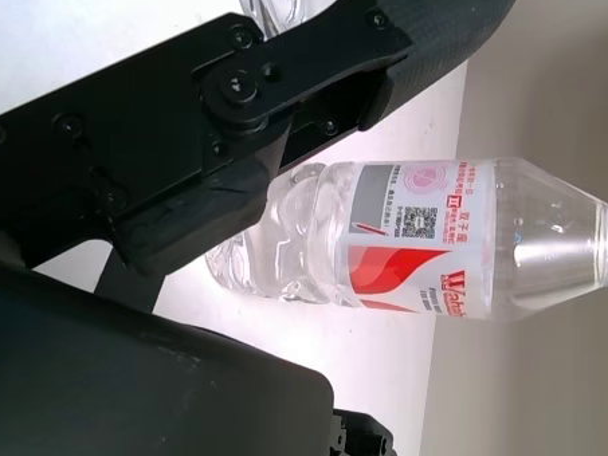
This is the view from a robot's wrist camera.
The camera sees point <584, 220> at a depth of 16 centimetres.
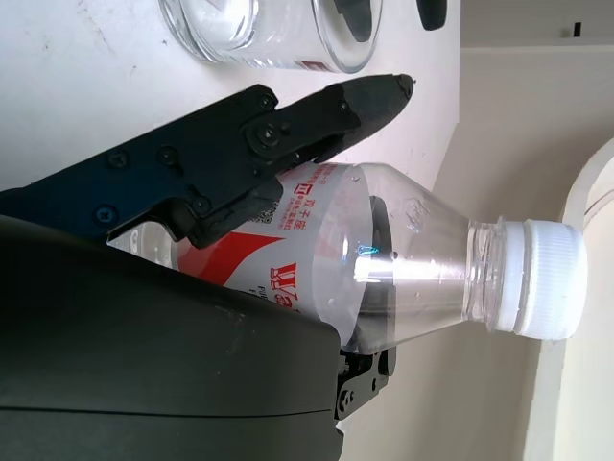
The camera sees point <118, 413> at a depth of 5 centimetres.
